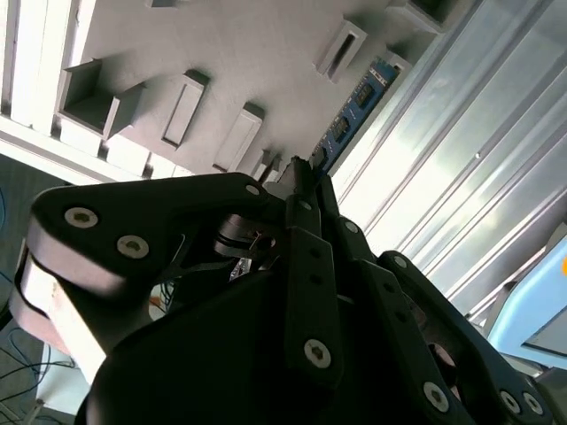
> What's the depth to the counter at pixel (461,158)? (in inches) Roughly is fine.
About 11 in.
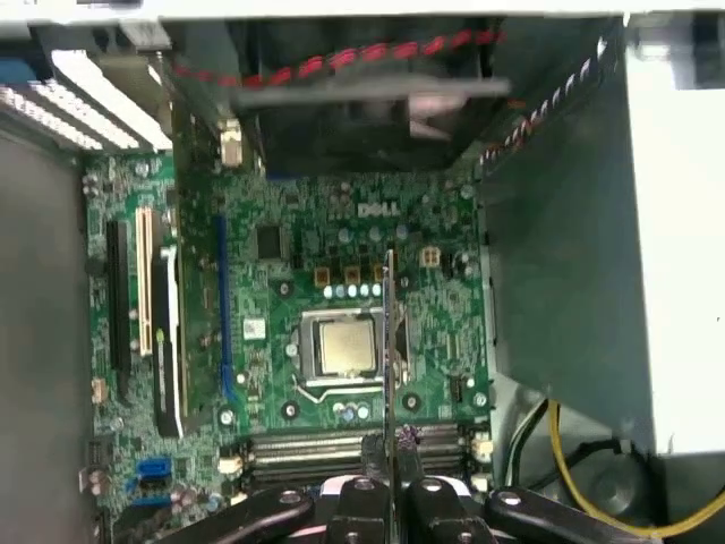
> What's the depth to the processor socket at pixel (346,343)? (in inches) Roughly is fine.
About 11 in.
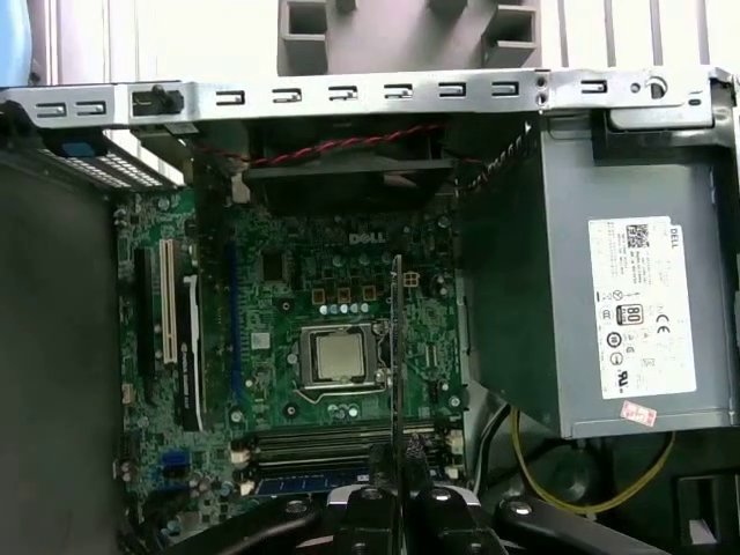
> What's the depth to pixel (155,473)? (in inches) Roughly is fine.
About 13 in.
